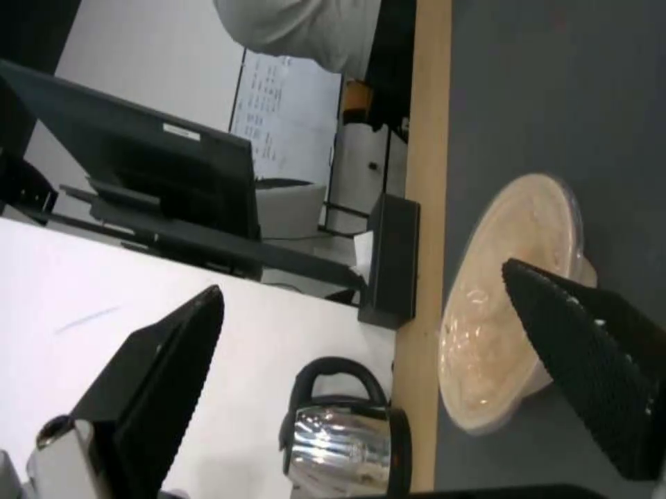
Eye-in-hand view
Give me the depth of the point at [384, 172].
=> The camera is 312.7 centimetres from the point at [384, 172].
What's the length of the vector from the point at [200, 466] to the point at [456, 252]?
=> Around 60.6 centimetres.
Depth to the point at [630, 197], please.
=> Close to 28.4 centimetres.
